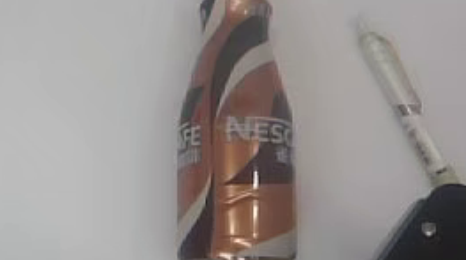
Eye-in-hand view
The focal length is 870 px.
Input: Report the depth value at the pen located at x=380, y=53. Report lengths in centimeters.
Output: About 47.0 cm
